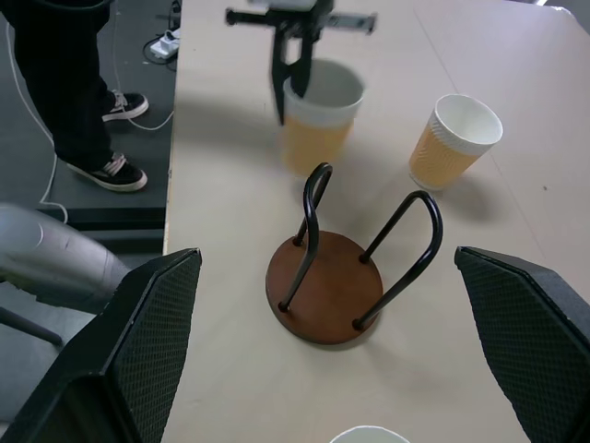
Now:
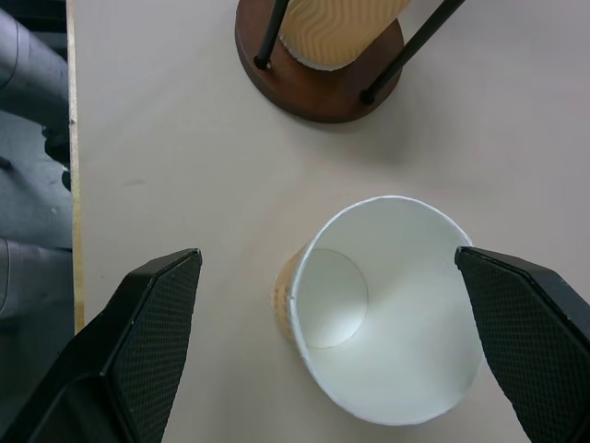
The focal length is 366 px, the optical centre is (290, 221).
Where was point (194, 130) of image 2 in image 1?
[237, 357]
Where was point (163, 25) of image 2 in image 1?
[219, 284]
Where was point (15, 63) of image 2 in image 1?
[101, 280]
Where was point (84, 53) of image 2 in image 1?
hidden
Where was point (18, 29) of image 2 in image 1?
[108, 255]
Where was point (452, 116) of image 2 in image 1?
[424, 330]
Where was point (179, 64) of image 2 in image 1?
[228, 310]
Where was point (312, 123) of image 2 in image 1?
[320, 345]
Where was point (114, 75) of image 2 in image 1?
hidden
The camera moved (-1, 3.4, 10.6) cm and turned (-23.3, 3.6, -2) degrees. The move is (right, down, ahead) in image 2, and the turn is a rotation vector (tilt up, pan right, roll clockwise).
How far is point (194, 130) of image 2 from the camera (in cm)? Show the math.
Same point in image 1: (237, 357)
Lens distortion: small
Corrected for the turn = (237, 357) rotated by (23.3, -3.6, 2) degrees = (215, 201)
Shift in y = 201 − 130 = 71 px
Pixels from centre = 201 − 221 = -20 px
Depth = (focal length × move down − pixels from centre × move ahead) ÷ shift = (366 × 3.4 − (-20) × 10.6) ÷ 71 = (1244.4 − (-212)) ÷ 71 = 1456.4 ÷ 71 = 20.5 cm
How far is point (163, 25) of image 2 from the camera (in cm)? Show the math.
Same point in image 1: (219, 284)
Lens distortion: small
Corrected for the turn = (219, 284) rotated by (23.3, -3.6, 2) degrees = (194, 130)
Shift in y = 130 − 25 = 105 px
Pixels from centre = 130 − 221 = -91 px
Depth = (focal length × move down − pixels from centre × move ahead) ÷ shift = (366 × 3.4 − (-91) × 10.6) ÷ 105 = (1244.4 − (-964.6)) ÷ 105 = 2209 ÷ 105 = 21.0 cm
